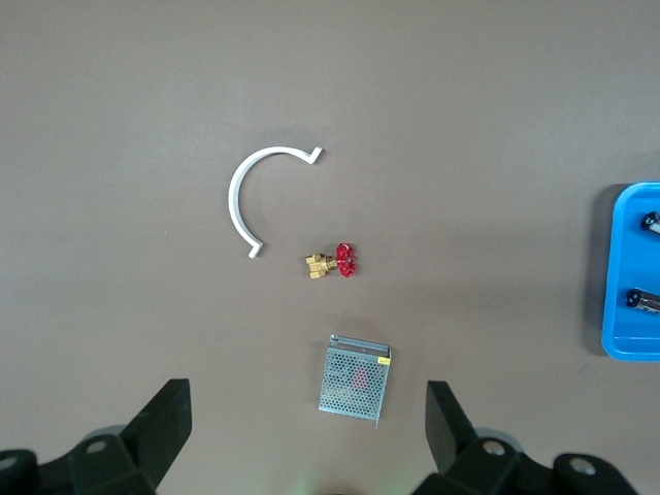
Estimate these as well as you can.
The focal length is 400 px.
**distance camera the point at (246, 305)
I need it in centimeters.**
66.4 centimeters

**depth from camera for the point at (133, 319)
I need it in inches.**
27.1 inches

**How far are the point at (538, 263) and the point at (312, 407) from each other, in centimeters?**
43.7 centimeters

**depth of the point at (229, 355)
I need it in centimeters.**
68.3 centimeters

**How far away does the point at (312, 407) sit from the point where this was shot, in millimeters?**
685 millimeters

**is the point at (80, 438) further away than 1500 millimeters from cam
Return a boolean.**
false

